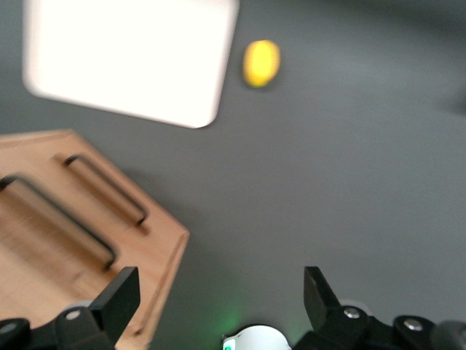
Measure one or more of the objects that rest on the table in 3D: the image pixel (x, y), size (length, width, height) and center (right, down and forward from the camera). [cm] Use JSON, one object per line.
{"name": "yellow lemon", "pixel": [261, 60], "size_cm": [8.3, 7.0, 3.4], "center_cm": [5.8, -21.5, 54.6]}

